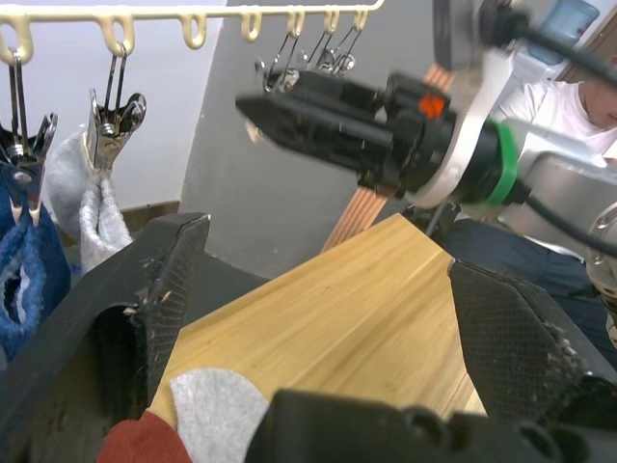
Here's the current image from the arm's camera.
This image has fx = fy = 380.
Query: Tell me the distance from the viewpoint to the spot at column 576, row 106. Report lengths in inches.
Result: 37.0
Query: How much distance separates the camera from the spot at column 457, row 183? Report lengths in inches.
Result: 7.5
Query: Quick one: depth of the spot at column 516, row 334? Report lengths in inches.
Result: 2.9
Query: From the camera's viewpoint, is the spot at column 502, row 146 closer in than the spot at column 183, row 289?
Result: No.
Query: Which object lies further away from the lens, the spot at column 466, row 122 or the spot at column 302, row 350?
Result: spot at column 302, row 350
